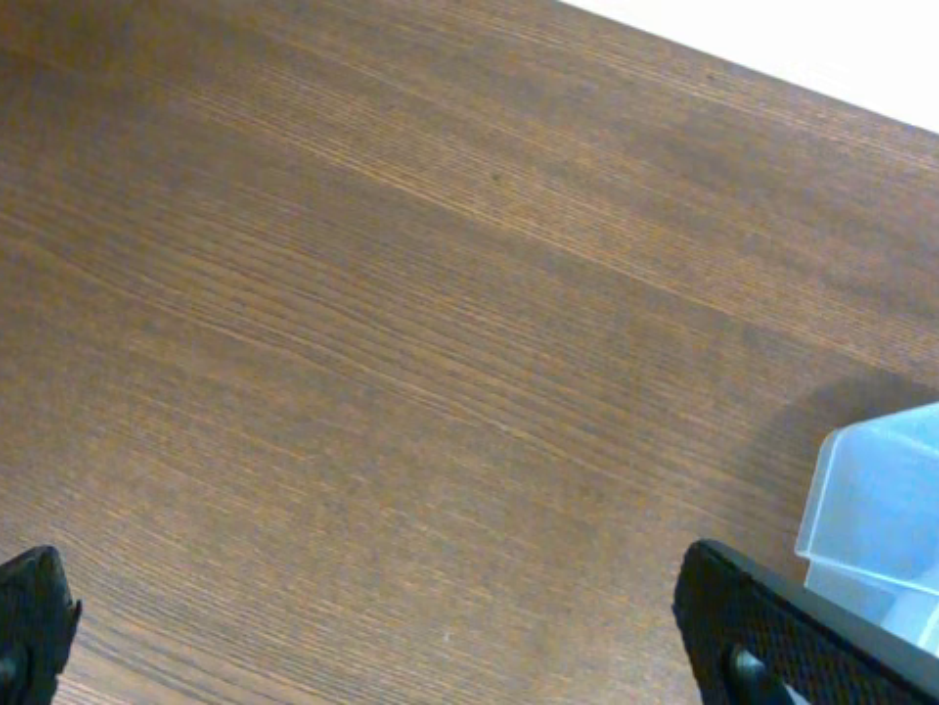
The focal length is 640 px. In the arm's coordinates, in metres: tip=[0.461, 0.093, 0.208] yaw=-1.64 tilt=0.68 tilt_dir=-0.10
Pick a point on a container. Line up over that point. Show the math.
Container: at (902, 521)
Spot straight below the gripper: (367, 525)
Error right in the image ≈ 0.259 m
Error up in the image ≈ 0.004 m
Image right, in the arm's axes = (cos(yaw), sin(yaw)) = (cos(-1.64), sin(-1.64)) = (-0.069, -0.998)
Image up, in the arm's axes = (-sin(yaw), cos(yaw)) = (0.998, -0.069)
Move = error right · image right + error up · image up = 0.259 · (-0.069, -0.998) + 0.004 · (0.998, -0.069) = (-0.014, -0.259) m
Goal = tip + move = (0.461, 0.093) + (-0.014, -0.259) = (0.447, -0.166) m
Distance to move = √((-0.014)² + (-0.259)²) = 0.259 m
Lined up before moving (within 0.02 m)? 0.259 ≥ 0.02, so no
